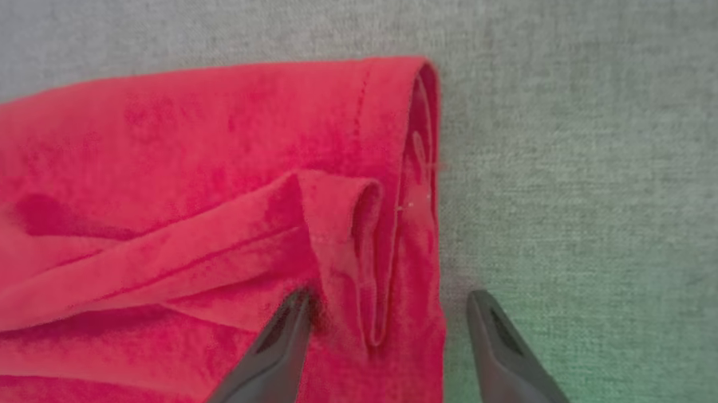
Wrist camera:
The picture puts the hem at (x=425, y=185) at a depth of 10.1 centimeters.
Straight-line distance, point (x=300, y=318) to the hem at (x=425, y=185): 4.6 centimeters.
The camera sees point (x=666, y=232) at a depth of 8.7 centimeters.
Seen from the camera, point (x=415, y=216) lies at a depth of 10.1 centimeters.
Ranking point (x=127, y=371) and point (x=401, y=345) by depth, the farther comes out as point (x=127, y=371).
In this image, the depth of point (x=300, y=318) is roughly 9.4 centimeters.
